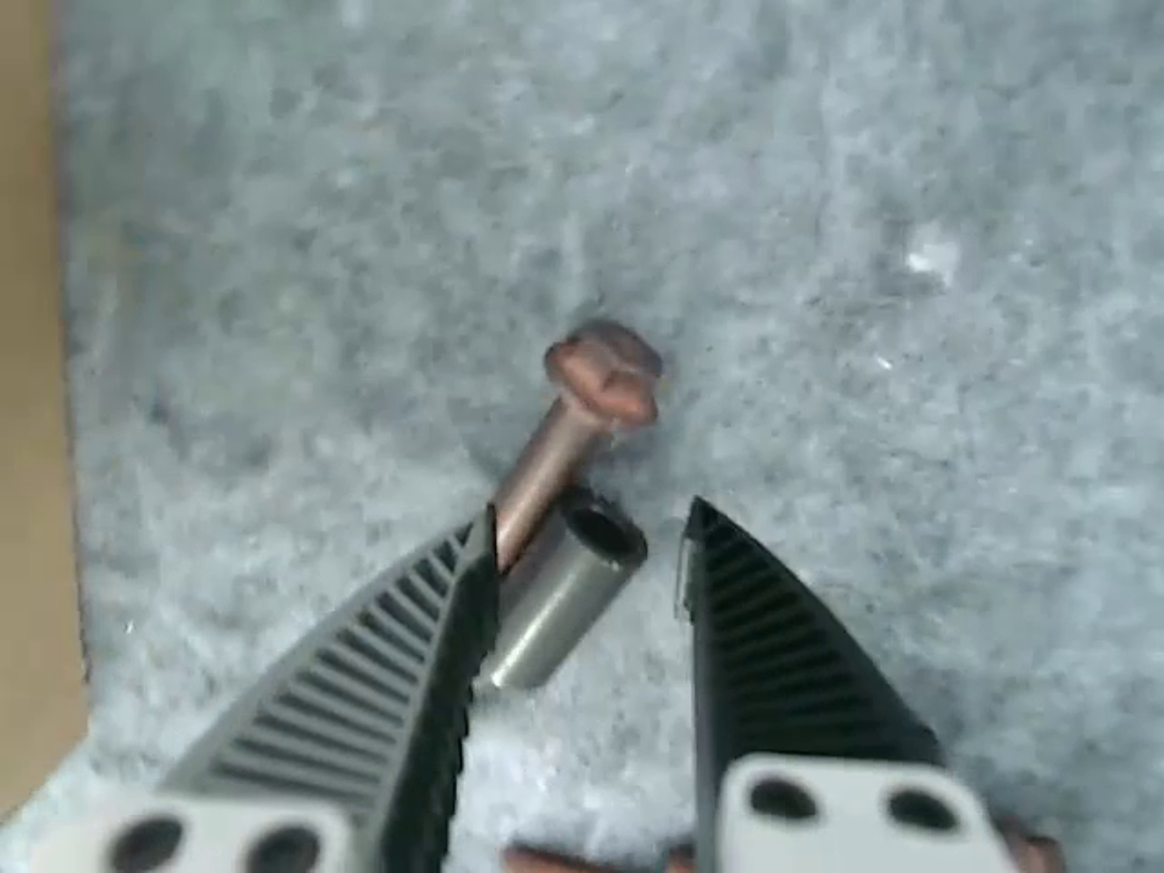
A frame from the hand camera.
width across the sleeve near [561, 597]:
0.6 inches
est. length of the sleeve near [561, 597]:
1.5 inches
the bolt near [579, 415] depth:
5.1 inches
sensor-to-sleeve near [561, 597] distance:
5.3 inches
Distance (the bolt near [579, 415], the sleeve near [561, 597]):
1.2 inches
